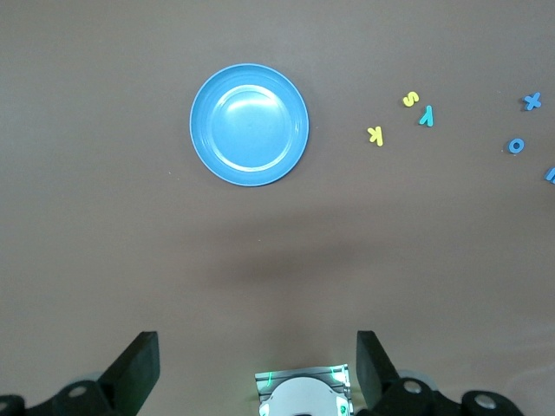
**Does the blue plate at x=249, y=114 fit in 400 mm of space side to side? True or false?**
True.

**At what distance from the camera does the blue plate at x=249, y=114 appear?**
Approximately 56.6 cm.

